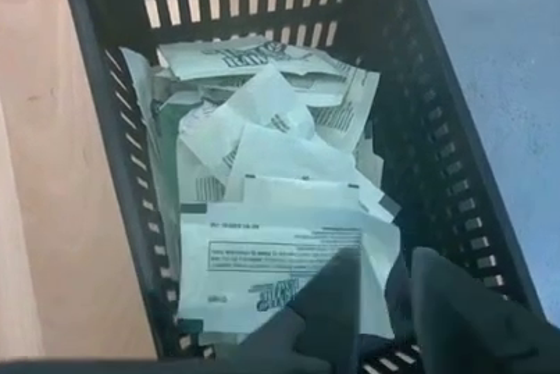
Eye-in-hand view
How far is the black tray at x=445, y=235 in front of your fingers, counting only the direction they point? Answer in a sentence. In the pointing direction, the distance still to close between the jaws and the black tray at x=445, y=235 is 0.056 m.
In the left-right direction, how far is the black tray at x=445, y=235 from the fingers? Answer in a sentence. In the left-right direction, the black tray at x=445, y=235 is displaced from the claw by 0.029 m right.
